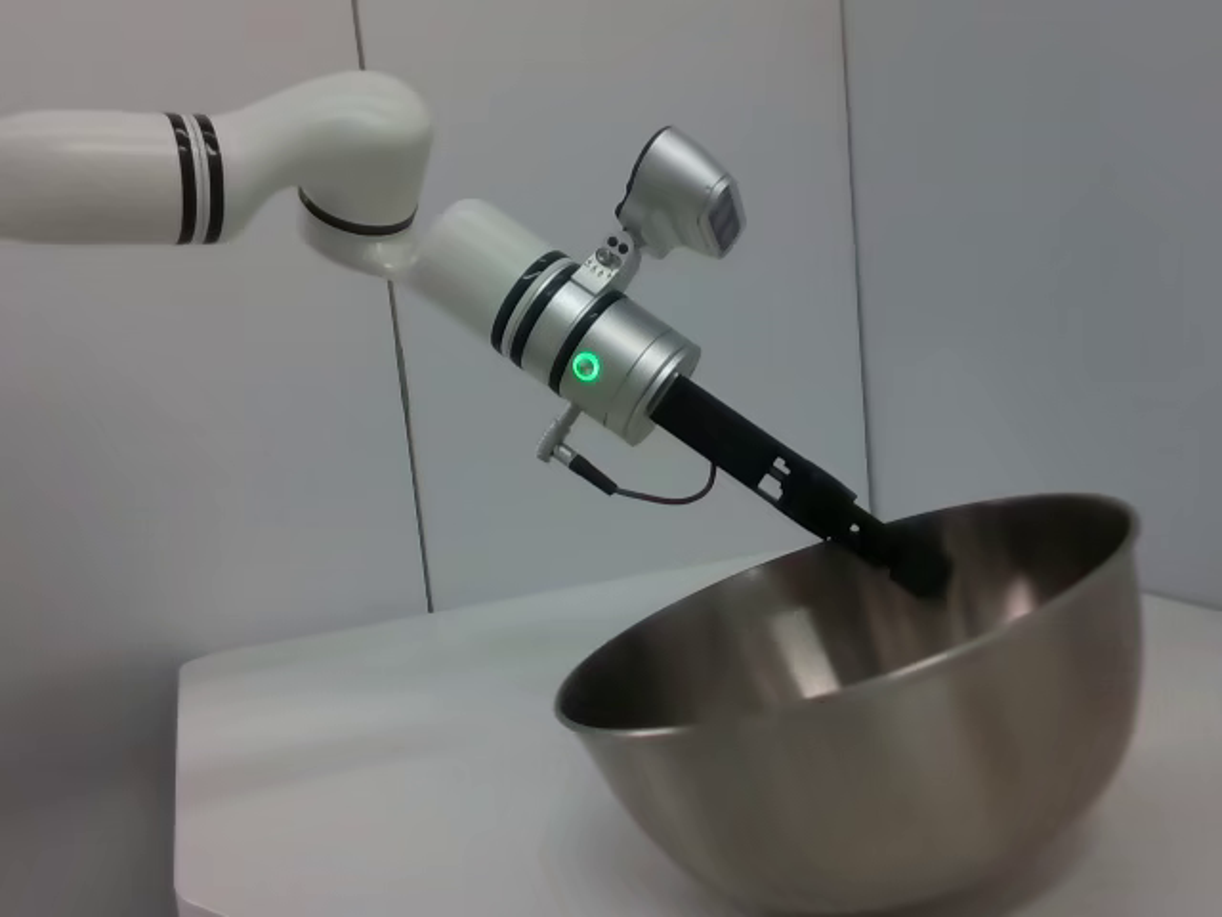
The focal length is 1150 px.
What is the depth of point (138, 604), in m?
0.821
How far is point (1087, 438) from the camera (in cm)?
78.1
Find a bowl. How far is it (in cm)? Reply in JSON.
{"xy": [833, 744], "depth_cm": 36.5}
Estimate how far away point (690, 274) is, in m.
0.935
